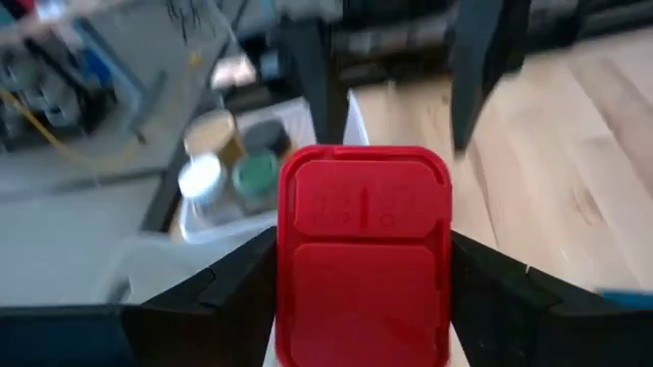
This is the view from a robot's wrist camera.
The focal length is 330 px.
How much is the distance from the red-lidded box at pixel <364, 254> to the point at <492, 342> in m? 0.035
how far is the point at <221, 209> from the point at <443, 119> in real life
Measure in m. 0.286
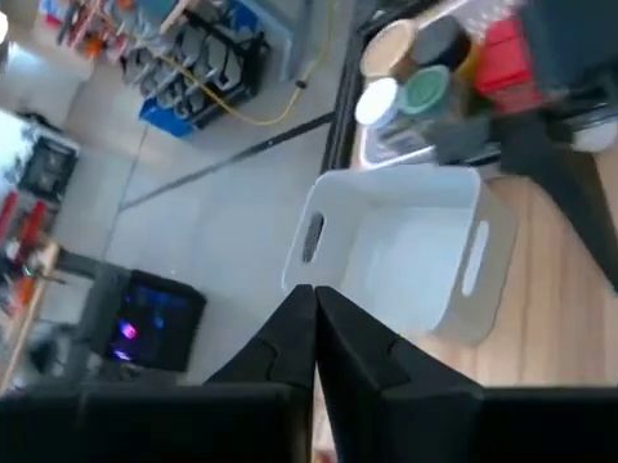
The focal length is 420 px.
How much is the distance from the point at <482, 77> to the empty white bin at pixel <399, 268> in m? 0.193
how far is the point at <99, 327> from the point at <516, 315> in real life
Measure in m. 2.282
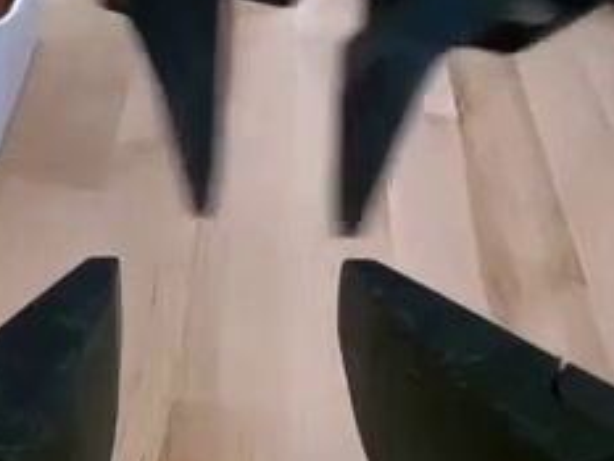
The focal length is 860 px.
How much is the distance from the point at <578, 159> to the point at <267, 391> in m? 0.246
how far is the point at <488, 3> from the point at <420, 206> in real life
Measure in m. 0.199
